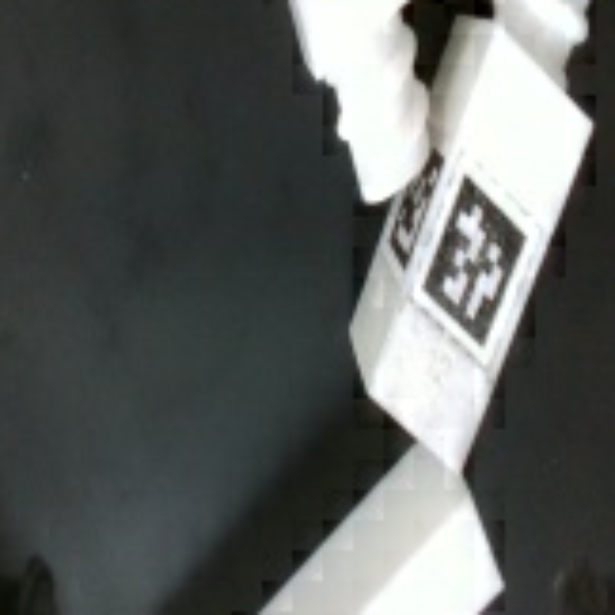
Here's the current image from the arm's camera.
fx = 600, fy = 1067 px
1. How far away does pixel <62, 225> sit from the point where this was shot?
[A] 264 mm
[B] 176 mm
[B]
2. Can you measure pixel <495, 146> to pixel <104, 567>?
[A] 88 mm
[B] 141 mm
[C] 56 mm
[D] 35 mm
[B]
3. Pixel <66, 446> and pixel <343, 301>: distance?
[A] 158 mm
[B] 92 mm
[B]
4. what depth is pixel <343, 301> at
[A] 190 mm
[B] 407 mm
[A]
